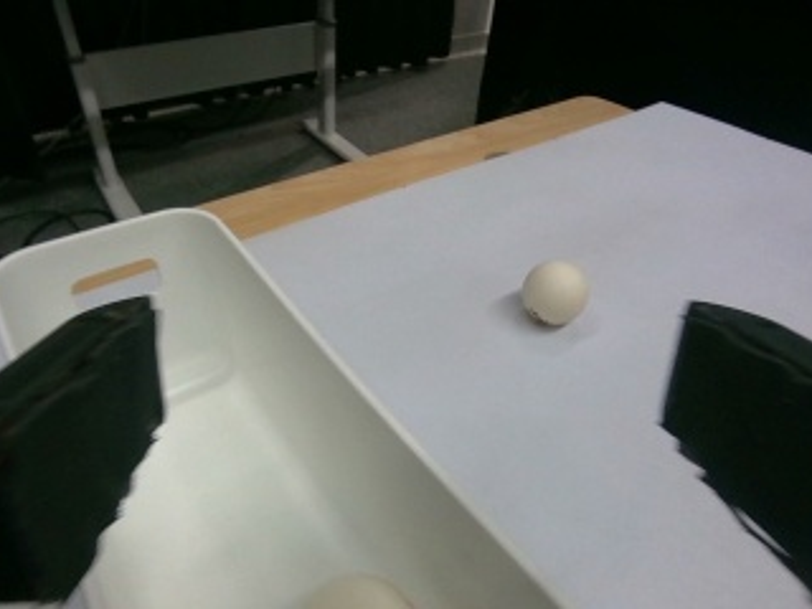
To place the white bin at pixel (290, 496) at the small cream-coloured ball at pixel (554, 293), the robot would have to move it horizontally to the right in the image.
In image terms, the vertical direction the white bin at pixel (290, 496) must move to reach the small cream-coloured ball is up.
